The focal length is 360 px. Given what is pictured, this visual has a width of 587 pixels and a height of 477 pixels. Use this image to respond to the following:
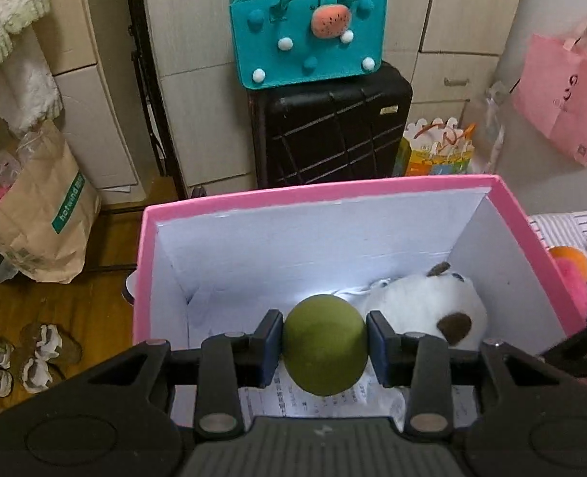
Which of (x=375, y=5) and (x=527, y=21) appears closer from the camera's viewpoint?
(x=375, y=5)

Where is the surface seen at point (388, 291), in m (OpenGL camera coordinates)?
(0.055, -0.031, -0.203)

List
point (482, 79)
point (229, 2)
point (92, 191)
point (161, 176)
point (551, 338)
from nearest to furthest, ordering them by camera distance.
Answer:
point (551, 338) → point (229, 2) → point (92, 191) → point (482, 79) → point (161, 176)

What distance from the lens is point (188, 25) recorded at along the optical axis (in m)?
0.67

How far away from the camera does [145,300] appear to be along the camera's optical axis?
14.6 cm

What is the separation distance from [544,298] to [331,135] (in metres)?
0.65

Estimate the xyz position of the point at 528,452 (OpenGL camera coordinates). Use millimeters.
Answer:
(40, -38, -44)

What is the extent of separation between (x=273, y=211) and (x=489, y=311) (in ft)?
0.51

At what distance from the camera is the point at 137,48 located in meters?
0.87

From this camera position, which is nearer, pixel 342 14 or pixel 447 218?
pixel 447 218

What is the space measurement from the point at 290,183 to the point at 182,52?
16.05 inches

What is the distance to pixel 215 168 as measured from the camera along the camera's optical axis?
3.364 ft

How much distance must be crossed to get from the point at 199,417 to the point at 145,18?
2.738ft

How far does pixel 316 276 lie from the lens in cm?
23.8

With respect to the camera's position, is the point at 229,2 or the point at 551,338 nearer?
the point at 551,338

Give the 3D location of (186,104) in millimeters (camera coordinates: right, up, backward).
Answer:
(-274, 335, -832)

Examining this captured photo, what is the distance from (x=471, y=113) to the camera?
3.494ft

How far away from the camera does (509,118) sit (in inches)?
38.19

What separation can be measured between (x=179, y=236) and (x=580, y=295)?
299 millimetres

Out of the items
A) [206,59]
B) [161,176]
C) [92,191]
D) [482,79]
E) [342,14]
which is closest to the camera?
[342,14]

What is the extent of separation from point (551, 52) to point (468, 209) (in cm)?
86.2

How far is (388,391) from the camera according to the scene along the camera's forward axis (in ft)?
0.72

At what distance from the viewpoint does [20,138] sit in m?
0.69
